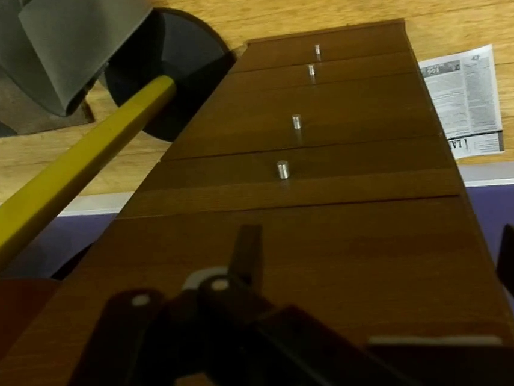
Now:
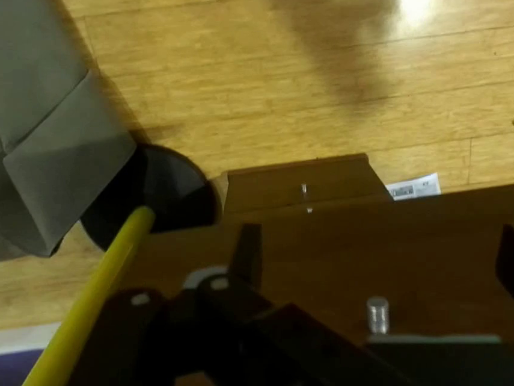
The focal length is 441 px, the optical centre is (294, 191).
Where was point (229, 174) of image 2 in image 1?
[249, 42]
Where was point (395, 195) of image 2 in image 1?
[437, 73]
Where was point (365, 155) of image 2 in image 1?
[402, 20]
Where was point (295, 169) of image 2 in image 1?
[317, 36]
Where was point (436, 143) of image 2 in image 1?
[493, 6]
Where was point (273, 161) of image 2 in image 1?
[298, 29]
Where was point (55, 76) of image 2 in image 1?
out of view
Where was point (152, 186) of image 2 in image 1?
[171, 54]
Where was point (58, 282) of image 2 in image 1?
hidden
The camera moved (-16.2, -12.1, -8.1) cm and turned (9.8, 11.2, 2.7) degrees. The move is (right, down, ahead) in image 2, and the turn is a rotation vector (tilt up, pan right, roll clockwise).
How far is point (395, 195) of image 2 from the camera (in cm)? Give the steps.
Same point in image 1: (437, 73)
Lens distortion: small
Without the rotation = (437, 73) rotated by (-9.8, -11.2, -2.7) degrees = (340, 150)
Disparity in x = 340 - 395 = -55 px
Pixels from centre = 340 - 294 = 46 px
Depth = (focal length * move right - pixels from centre * move ahead) / disparity = (441 * (-16.2) - 46 * (-8.1)) / (-55) = (-7144.2 - (-372.6)) / (-55) = -6771.6 / (-55) = 123.1 cm
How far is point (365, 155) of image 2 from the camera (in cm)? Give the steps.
Same point in image 1: (402, 20)
Lens distortion: small
Without the rotation = (402, 20) rotated by (-9.8, -11.2, -2.7) degrees = (305, 103)
Disparity in x = 305 - 365 = -60 px
Pixels from centre = 305 - 294 = 11 px
Depth = (focal length * move right - pixels from centre * move ahead) / disparity = (441 * (-16.2) - 11 * (-8.1)) / (-60) = (-7144.2 - (-89.1)) / (-60) = -7055.1 / (-60) = 117.6 cm
